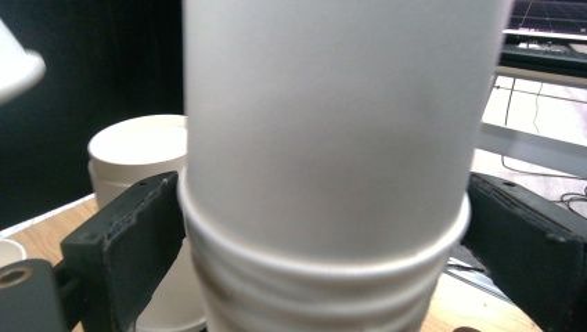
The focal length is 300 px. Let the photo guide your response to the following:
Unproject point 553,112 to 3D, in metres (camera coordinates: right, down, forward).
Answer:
(1.237, -0.252, 1.419)

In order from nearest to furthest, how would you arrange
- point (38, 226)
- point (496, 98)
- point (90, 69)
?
point (38, 226) < point (90, 69) < point (496, 98)

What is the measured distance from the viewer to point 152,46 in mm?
1167

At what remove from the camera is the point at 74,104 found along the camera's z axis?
102.4cm

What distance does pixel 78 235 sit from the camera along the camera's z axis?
0.198ft

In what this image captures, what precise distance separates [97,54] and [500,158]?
7.218 feet

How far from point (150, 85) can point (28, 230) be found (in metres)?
0.93

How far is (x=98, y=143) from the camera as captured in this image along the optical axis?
0.15 m

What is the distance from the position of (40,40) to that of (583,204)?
2.45 metres

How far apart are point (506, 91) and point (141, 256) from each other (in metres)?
1.81

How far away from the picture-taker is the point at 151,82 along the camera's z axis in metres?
1.22

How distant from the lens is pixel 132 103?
1.18 metres

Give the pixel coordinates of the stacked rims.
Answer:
(319,275)

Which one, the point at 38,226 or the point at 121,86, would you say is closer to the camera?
the point at 38,226

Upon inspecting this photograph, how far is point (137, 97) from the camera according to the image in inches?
46.96

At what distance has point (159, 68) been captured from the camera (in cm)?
122.4

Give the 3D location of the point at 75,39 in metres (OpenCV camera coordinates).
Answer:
(-0.699, -0.406, 0.959)

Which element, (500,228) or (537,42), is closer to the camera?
(500,228)
